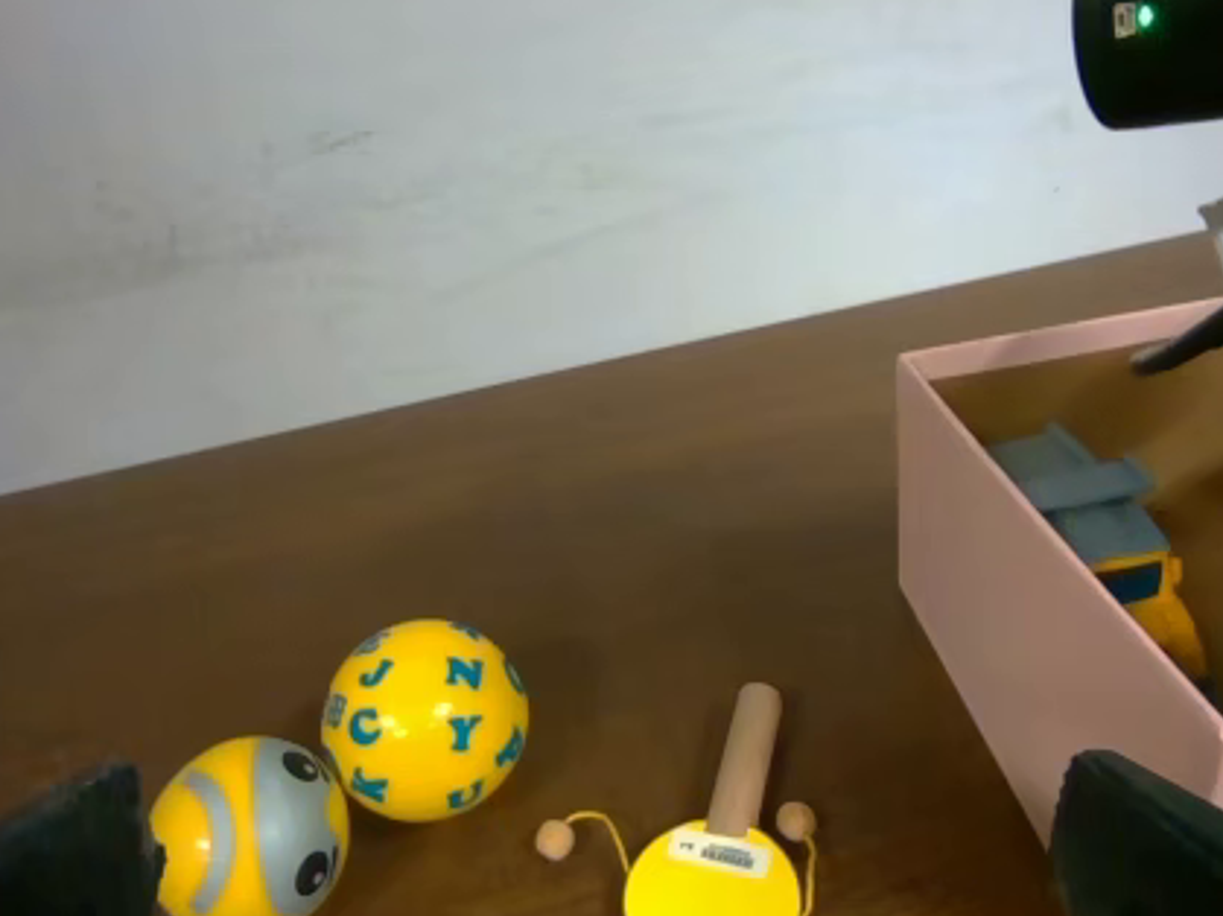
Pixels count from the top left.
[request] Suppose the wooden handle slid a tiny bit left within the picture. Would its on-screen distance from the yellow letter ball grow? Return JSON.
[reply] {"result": "no"}
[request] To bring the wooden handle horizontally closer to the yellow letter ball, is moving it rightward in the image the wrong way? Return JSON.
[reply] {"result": "yes"}
